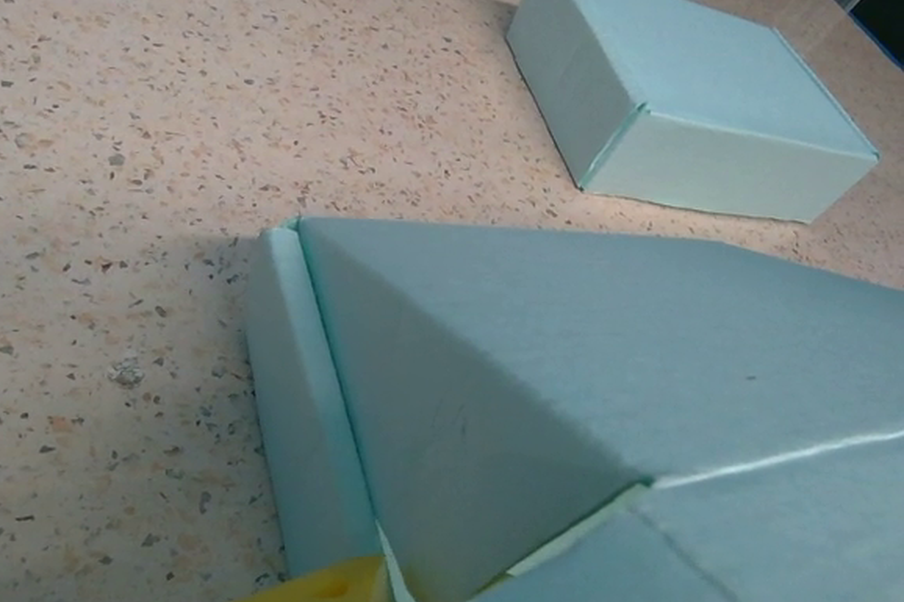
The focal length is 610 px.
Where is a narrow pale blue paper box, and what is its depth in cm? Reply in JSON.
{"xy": [676, 102], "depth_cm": 23.4}
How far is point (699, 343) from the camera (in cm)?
9.3
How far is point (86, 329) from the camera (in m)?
0.15
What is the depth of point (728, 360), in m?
0.09
